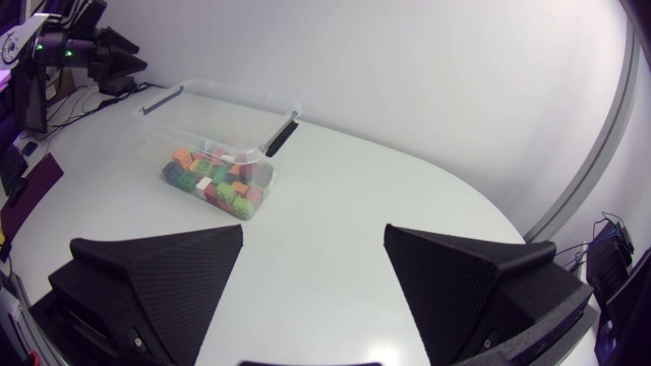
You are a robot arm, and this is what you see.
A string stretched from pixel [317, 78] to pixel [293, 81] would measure 7.7 centimetres.
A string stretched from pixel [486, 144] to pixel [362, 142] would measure 40.1 centimetres.
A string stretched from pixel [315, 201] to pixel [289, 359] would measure 30.4 centimetres.
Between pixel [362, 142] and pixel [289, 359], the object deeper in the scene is pixel [362, 142].
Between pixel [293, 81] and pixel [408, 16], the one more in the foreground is pixel [408, 16].
